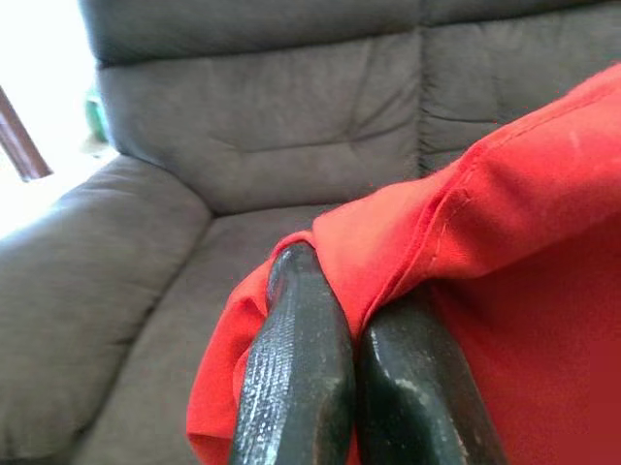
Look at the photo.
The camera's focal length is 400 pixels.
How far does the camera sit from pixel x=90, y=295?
About 0.530 m.

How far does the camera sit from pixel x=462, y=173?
About 0.061 m.

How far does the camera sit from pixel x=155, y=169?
About 0.831 m.

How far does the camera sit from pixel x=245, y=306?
About 0.109 m.

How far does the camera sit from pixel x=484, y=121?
About 0.756 m.

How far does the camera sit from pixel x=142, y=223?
About 0.686 m.

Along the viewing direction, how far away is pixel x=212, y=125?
About 0.799 m.

